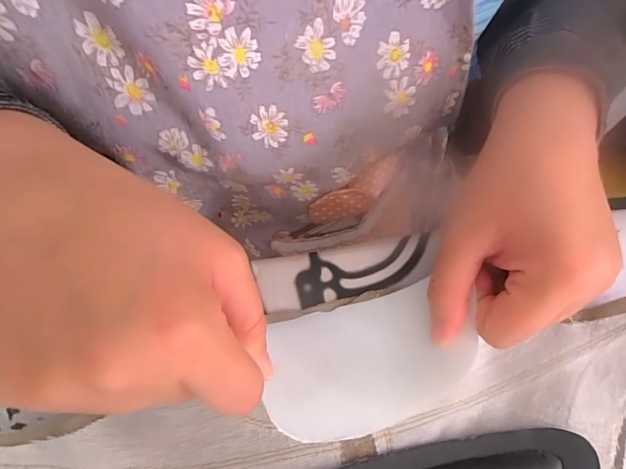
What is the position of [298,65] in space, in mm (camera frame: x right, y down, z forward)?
(-5, -83, 195)

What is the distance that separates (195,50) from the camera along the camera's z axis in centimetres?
17.7

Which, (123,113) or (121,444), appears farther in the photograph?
(123,113)

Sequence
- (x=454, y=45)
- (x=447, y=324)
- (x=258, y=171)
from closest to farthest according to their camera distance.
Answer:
(x=447, y=324)
(x=454, y=45)
(x=258, y=171)

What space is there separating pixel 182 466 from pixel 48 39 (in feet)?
0.670

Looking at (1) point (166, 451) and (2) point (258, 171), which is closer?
(1) point (166, 451)

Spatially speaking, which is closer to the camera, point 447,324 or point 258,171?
point 447,324

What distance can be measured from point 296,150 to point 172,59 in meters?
0.076

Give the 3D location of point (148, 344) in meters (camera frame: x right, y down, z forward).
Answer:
(-0.049, 0.034, 0.118)

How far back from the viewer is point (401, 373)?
190mm

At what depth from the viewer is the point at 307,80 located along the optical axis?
20.0cm

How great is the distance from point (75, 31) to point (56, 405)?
15.4 cm

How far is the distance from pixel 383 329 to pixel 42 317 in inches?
5.92

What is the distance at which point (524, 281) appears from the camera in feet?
0.476

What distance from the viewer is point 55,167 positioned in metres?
0.147

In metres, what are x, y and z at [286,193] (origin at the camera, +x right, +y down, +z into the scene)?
(-0.016, -0.027, 0.262)

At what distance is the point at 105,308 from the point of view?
0.393 ft

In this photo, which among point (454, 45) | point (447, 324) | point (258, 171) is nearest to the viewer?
point (447, 324)

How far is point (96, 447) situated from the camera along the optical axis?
0.177 m

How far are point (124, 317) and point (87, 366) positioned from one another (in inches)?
0.70

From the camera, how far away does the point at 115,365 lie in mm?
118

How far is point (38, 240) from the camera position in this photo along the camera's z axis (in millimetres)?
132

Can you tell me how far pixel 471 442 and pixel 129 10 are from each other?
24.7cm
